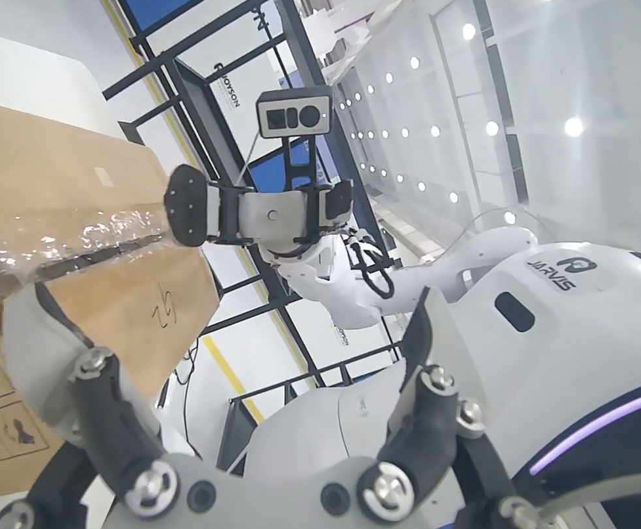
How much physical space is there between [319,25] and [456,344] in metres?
6.48

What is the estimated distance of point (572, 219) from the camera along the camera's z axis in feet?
16.34

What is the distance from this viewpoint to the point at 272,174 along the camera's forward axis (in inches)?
120.78

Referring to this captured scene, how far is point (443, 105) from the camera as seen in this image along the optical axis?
5.82m

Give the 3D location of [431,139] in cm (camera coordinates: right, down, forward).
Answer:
(205.9, -233.8, 628.5)

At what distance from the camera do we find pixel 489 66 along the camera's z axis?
4.94m

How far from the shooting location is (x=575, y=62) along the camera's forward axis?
13.890 feet

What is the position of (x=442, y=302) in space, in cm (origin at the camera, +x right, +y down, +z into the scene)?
(4.3, 1.3, 11.7)

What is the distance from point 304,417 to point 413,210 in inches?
276.74

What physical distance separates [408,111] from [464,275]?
6690 millimetres

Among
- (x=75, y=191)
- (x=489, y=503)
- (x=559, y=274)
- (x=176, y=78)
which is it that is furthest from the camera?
(x=176, y=78)

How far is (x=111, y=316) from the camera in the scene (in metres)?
0.22

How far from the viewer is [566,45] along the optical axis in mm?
4219

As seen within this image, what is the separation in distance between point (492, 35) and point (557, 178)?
87.42 inches

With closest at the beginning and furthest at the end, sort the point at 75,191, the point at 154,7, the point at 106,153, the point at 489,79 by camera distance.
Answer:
the point at 75,191
the point at 106,153
the point at 154,7
the point at 489,79

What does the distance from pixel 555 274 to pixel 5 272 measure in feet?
1.58

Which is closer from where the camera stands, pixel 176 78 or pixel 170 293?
pixel 170 293

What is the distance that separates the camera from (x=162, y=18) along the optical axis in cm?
244.1

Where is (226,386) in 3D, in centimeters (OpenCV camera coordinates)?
(-58.7, 76.6, 188.4)

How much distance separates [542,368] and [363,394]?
22.8cm

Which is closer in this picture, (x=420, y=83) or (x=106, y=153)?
(x=106, y=153)

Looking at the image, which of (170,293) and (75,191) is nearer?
(75,191)

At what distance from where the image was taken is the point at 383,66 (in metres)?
6.38
